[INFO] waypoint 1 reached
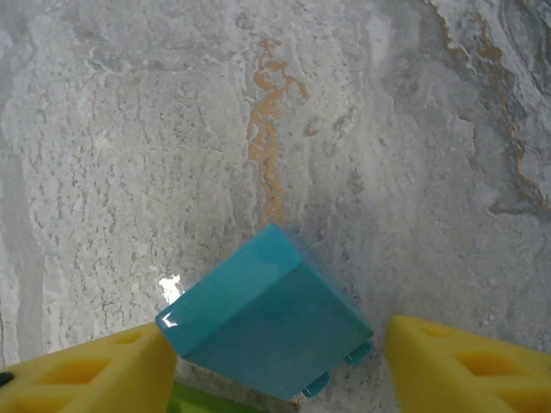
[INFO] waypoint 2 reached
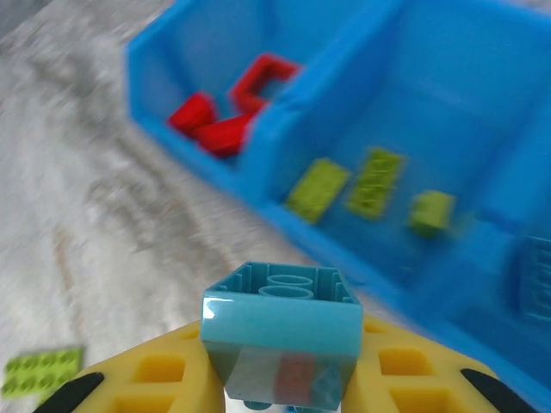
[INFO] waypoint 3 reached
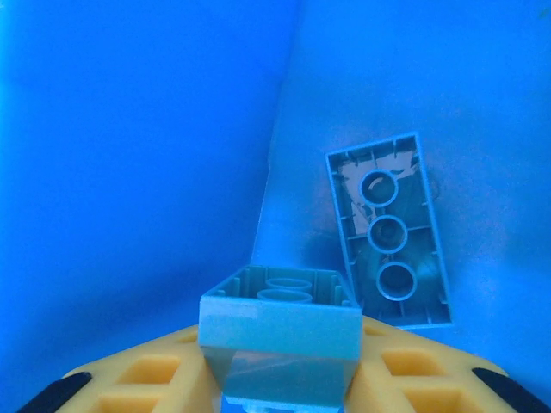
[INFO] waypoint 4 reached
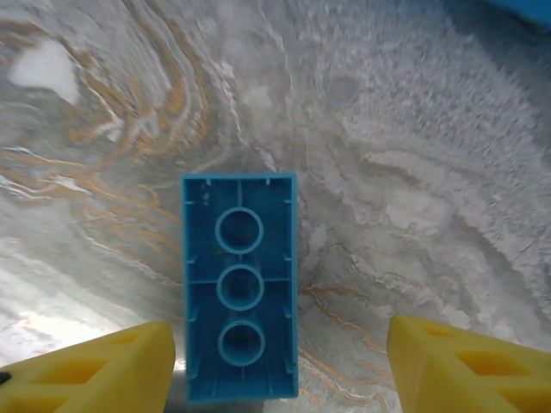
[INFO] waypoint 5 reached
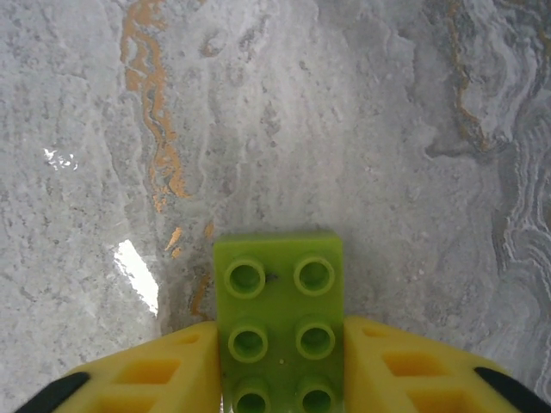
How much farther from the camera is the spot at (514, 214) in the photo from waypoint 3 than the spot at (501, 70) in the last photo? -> 3.1 cm
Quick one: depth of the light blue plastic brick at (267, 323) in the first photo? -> 7.1 cm
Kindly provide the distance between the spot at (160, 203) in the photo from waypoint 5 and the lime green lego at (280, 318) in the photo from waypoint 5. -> 4.3 cm
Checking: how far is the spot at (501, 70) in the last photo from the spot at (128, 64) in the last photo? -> 9.6 cm
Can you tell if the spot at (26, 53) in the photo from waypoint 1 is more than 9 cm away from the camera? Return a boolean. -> true
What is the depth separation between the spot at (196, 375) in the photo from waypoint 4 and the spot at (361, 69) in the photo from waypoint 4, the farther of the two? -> 2.3 cm
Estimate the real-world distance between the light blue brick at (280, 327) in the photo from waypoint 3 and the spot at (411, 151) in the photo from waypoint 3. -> 8.0 cm
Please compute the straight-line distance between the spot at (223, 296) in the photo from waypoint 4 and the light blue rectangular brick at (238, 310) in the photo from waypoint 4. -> 0.6 cm
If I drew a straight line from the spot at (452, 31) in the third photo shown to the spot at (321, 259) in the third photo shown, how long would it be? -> 10.1 cm
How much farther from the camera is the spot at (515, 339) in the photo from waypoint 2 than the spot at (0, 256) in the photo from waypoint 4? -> 15.5 cm
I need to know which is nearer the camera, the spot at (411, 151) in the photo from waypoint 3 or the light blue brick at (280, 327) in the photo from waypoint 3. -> the light blue brick at (280, 327) in the photo from waypoint 3
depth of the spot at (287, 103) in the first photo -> 11.7 cm
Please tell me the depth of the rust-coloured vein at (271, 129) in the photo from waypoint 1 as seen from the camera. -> 11.7 cm
